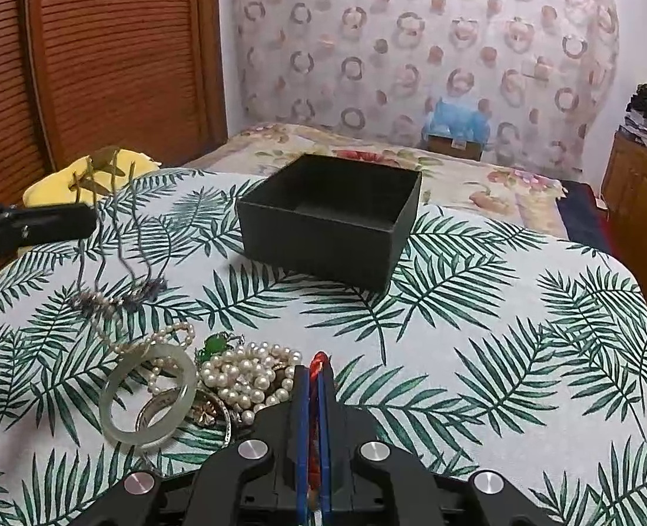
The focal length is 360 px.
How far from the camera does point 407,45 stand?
1.765 metres

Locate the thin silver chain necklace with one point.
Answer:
(123, 297)

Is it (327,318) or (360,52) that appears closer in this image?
(327,318)

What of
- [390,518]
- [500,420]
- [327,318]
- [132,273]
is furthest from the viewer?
[132,273]

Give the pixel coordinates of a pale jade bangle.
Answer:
[149,403]

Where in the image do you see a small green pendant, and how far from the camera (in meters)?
[213,346], 0.222 meters

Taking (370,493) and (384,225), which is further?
(384,225)

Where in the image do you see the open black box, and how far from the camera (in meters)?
(333, 222), 0.258 meters

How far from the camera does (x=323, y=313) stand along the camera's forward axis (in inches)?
10.35

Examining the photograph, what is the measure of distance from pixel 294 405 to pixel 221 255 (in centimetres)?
25.0

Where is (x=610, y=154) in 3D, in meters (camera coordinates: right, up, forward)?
(1.707, 0.684, 1.584)

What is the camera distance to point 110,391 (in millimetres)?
195

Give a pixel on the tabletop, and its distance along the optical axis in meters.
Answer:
(521,340), 0.236 meters

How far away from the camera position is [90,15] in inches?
27.34

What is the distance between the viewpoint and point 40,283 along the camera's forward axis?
294mm

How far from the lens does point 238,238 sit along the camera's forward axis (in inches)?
13.67

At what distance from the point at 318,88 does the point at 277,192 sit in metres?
2.006

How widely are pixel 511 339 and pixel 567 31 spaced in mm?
2095

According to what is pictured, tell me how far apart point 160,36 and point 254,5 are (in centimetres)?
119.6

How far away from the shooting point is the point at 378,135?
2126mm

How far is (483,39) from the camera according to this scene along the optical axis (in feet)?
5.226

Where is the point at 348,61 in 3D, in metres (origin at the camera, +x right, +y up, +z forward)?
(0.156, 1.200, 1.920)
